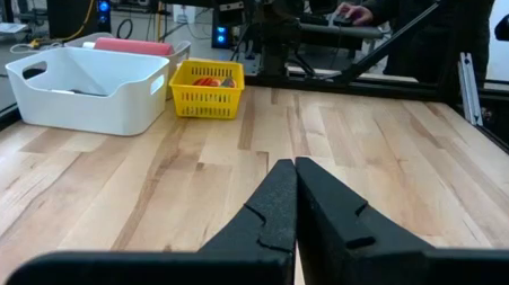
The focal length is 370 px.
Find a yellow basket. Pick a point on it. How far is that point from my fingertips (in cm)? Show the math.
Where the fingertips would meet: pixel (292, 173), depth ≈ 11.0 cm
Yellow basket: pixel (205, 101), depth ≈ 56.6 cm
Ahead = object depth − fingertip depth = 56.6 − 11.0 = 45.6 cm
Right of the fingertips ≈ -9.1 cm
Down from the fingertips ≈ -3.1 cm
Straight-line distance = √(ahead² + right² + down²) = √(45.6² + (-9.1)² + (-3.1)²) = 46.6 cm
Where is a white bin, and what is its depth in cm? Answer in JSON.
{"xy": [93, 79], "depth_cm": 61.3}
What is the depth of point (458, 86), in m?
0.722
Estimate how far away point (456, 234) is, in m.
0.365
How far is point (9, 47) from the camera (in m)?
3.663
